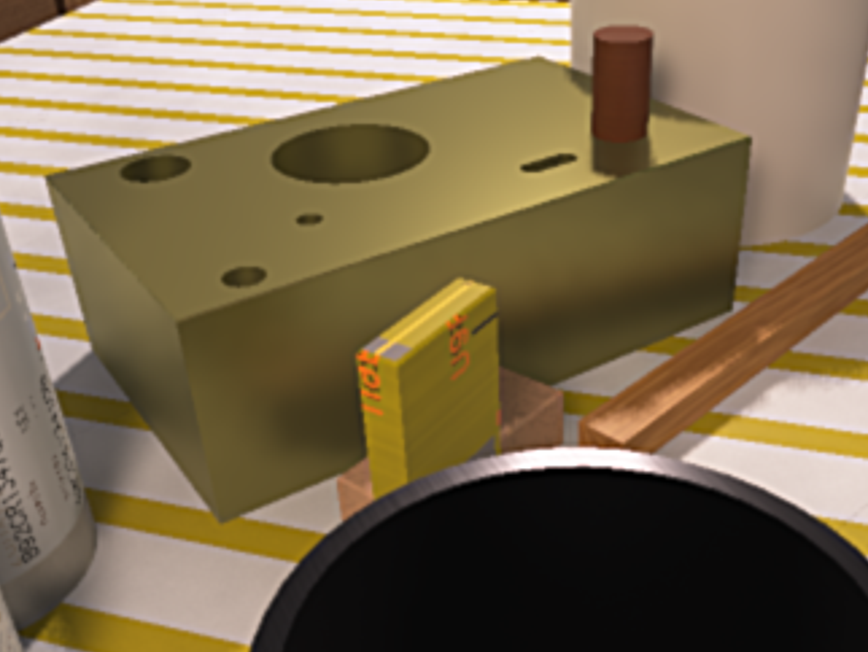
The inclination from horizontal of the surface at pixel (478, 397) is 90 deg.
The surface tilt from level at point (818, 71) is 89 deg.
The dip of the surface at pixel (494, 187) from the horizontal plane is 0 deg.
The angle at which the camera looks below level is 30 deg.
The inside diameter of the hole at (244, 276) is 1.1 centimetres.
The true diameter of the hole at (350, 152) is 4.9 centimetres.
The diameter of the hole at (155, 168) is 2.2 centimetres.
